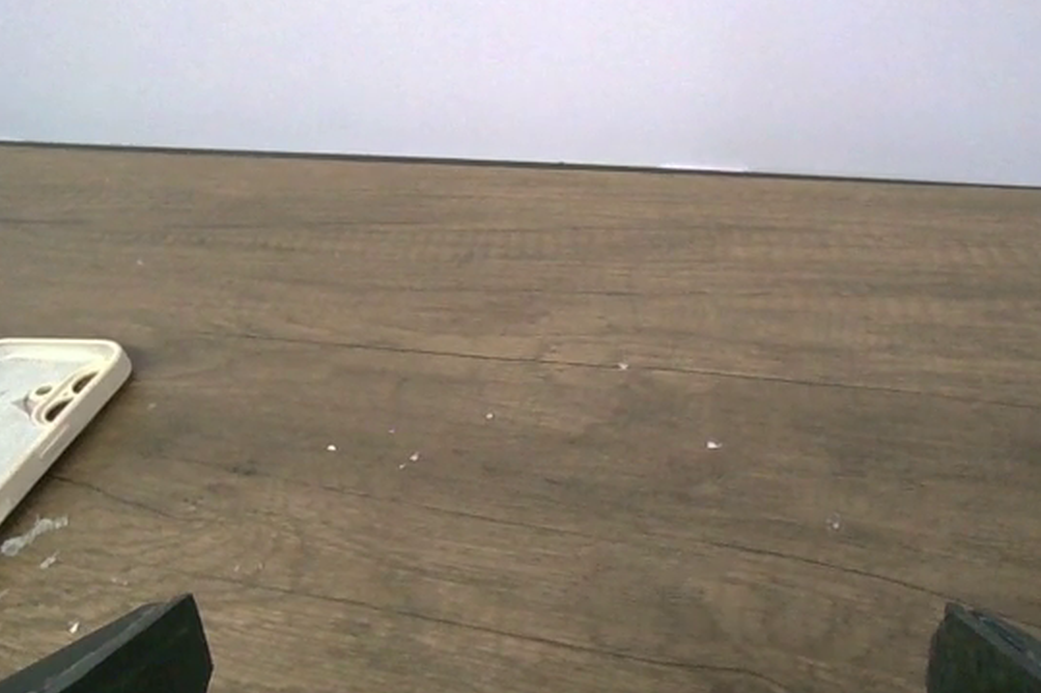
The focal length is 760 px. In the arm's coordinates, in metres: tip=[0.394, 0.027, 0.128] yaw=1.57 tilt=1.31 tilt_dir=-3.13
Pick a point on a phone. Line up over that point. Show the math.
Phone: at (22, 394)
Spot straight below the gripper: below the image
Offset right in the image ≈ -0.236 m
Offset up in the image ≈ 0.184 m
Image right, in the arm's axes = (cos(yaw), sin(yaw)) = (cos(1.57), sin(1.57)) = (0.001, 1.000)
Image up, in the arm's axes = (-sin(yaw), cos(yaw)) = (-1.000, 0.001)
Move = offset right × image right + offset up × image up = -0.236 × (0.001, 1.000) + 0.184 × (-1.000, 0.001) = (-0.184, -0.236) m
Goal = tip + move = (0.394, 0.027) + (-0.184, -0.236) = (0.210, -0.209) m
Length of the move = √((-0.184)² + (-0.236)²) = 0.299 m
Lined up before moving (within 0.02 m)? 0.299 ≥ 0.02, so no
